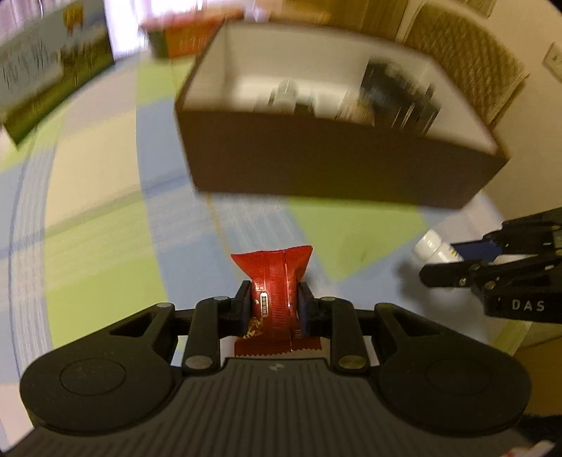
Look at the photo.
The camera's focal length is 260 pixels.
* **the point at (x=143, y=346) range from camera:** 6.2cm
* **distance from camera to the point at (x=369, y=302):** 22.6cm
* **the point at (x=124, y=89) distance to camera:** 38.0cm
* **the point at (x=214, y=95) depth from viewpoint:** 29.3cm
* **the point at (x=267, y=214) or the point at (x=293, y=137) nearer camera:** The point at (x=293, y=137)
